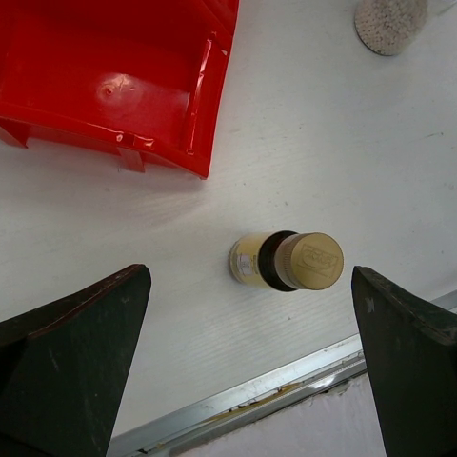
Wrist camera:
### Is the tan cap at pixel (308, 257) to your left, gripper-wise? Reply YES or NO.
NO

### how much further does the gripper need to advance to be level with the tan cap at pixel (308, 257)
22 mm

